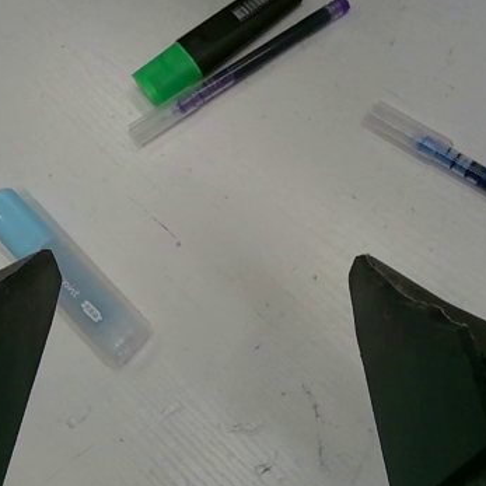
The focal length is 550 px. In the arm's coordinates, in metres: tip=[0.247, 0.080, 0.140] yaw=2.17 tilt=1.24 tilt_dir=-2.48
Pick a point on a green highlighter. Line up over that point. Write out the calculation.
Green highlighter: pixel (212, 44)
Going straight down, the gripper lands at: (261, 328)
Gap right in the picture ≈ -0.023 m
Gap up in the picture ≈ 0.154 m
Picture right, in the arm's axes = (cos(yaw), sin(yaw)) = (cos(2.17), sin(2.17)) = (-0.564, 0.826)
Picture up, in the arm's axes = (-sin(yaw), cos(yaw)) = (-0.826, -0.564)
Move = gap right * picture right + gap up * picture up = -0.023 * (-0.564, 0.826) + 0.154 * (-0.826, -0.564) = (-0.114, -0.106) m
Goal = tip + move = (0.247, 0.080) + (-0.114, -0.106) = (0.133, -0.026) m
Distance to move = sqrt((-0.114)^2 + (-0.106)^2) = 0.156 m
Lined up to begin with (within 0.02 m)? 0.156 >= 0.02, so no
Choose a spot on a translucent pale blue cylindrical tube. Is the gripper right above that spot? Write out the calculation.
Translucent pale blue cylindrical tube: pixel (111, 324)
Going straight down, the gripper lands at: (261, 328)
Gap right in the picture ≈ -0.078 m
Gap up in the picture ≈ 0.004 m
Picture right, in the arm's axes = (cos(yaw), sin(yaw)) = (cos(2.17), sin(2.17)) = (-0.564, 0.826)
Picture up, in the arm's axes = (-sin(yaw), cos(yaw)) = (-0.826, -0.564)
Move = gap right * picture right + gap up * picture up = -0.078 * (-0.564, 0.826) + 0.004 * (-0.826, -0.564) = (0.041, -0.067) m
Goal = tip + move = (0.247, 0.080) + (0.041, -0.067) = (0.288, 0.013) m
Distance to move = sqrt(0.041^2 + (-0.067)^2) = 0.079 m
Lined up (within 0.02 m)? 0.079 >= 0.02, so no
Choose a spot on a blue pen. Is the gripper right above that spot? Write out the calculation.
Blue pen: pixel (385, 121)
Going straight down, the gripper lands at: (261, 328)
Gap right in the picture ≈ 0.067 m
Gap up in the picture ≈ 0.105 m
Picture right, in the arm's axes = (cos(yaw), sin(yaw)) = (cos(2.17), sin(2.17)) = (-0.564, 0.826)
Picture up, in the arm's axes = (-sin(yaw), cos(yaw)) = (-0.826, -0.564)
Move = gap right * picture right + gap up * picture up = 0.067 * (-0.564, 0.826) + 0.105 * (-0.826, -0.564) = (-0.125, -0.004) m
Goal = tip + move = (0.247, 0.080) + (-0.125, -0.004) = (0.122, 0.076) m
Distance to move = sqrt((-0.125)^2 + (-0.004)^2) = 0.125 m
Lined up (within 0.02 m)? 0.125 >= 0.02, so no
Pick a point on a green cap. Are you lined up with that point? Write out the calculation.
Green cap: pixel (171, 72)
Going straight down, the gripper lands at: (261, 328)
Gap right in the picture ≈ -0.046 m
Gap up in the picture ≈ 0.139 m
Picture right, in the arm's axes = (cos(yaw), sin(yaw)) = (cos(2.17), sin(2.17)) = (-0.564, 0.826)
Picture up, in the arm's axes = (-sin(yaw), cos(yaw)) = (-0.826, -0.564)
Move = gap right * picture right + gap up * picture up = -0.046 * (-0.564, 0.826) + 0.139 * (-0.826, -0.564) = (-0.089, -0.116) m
Goal = tip + move = (0.247, 0.080) + (-0.089, -0.116) = (0.158, -0.036) m
Distance to move = sqrt((-0.089)^2 + (-0.116)^2) = 0.146 m
Lined up (within 0.02 m)? 0.146 >= 0.02, so no
